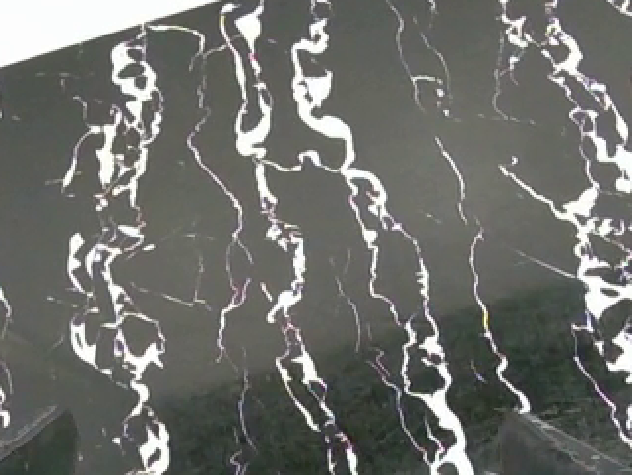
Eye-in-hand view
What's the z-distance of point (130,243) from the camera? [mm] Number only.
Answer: 439
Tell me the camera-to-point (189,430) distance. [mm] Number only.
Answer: 394
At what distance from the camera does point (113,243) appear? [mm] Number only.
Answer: 441
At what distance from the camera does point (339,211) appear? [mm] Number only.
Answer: 429
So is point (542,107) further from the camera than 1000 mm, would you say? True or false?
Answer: false
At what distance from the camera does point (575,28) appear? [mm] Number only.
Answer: 450
